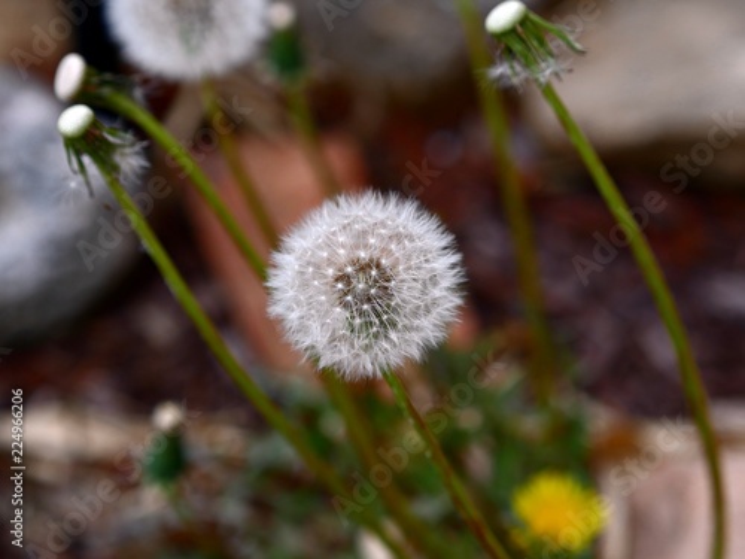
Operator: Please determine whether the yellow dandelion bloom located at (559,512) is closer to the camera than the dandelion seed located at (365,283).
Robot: No.
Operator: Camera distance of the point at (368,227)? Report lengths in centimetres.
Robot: 37.4cm.
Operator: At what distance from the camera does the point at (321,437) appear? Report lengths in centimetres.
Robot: 57.9cm.
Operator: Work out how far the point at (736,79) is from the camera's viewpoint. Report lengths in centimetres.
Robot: 71.8cm.
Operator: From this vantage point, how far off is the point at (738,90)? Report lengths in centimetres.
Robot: 71.4cm.
